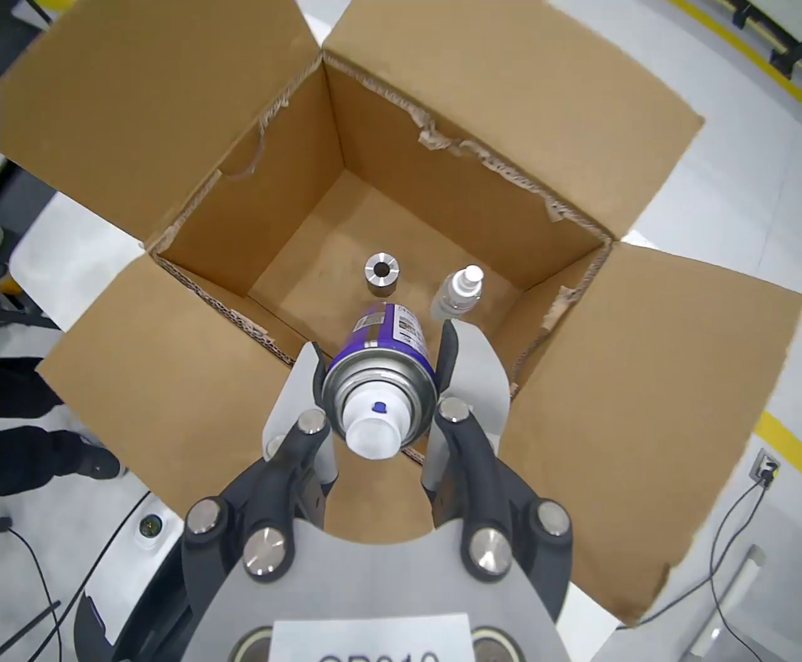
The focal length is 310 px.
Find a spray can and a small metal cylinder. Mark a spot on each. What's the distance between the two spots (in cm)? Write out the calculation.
Spray can: pixel (380, 394), depth ≈ 9.5 cm
Small metal cylinder: pixel (383, 269), depth ≈ 35.4 cm
Offset across the image ≈ 8.7 cm
Depth offset = 35.4 − 9.5 = 25.9 cm
Distance = √(offset across the image² + depth offset²) = √(8.7² + 25.9²) = 27.3 cm
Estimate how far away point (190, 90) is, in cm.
20.4
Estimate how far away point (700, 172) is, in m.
1.118
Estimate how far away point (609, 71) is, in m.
0.226
